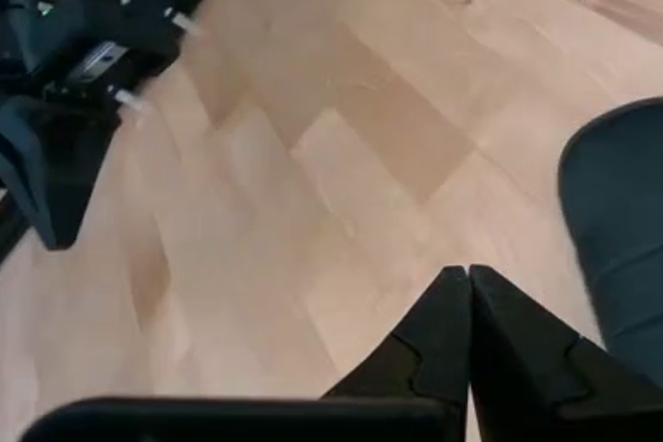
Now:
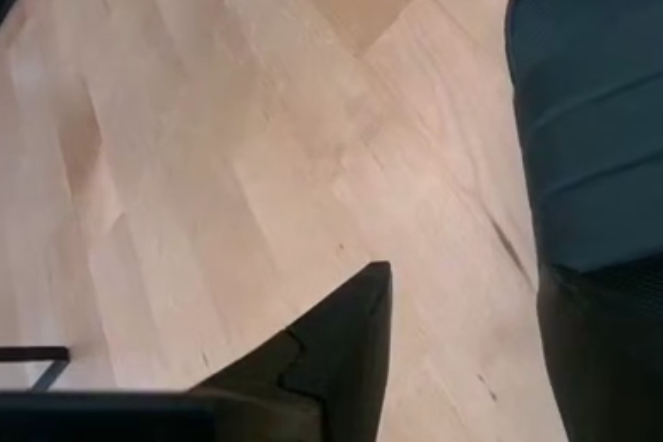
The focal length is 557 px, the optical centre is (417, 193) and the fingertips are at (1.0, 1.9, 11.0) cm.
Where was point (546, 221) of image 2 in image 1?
[619, 352]
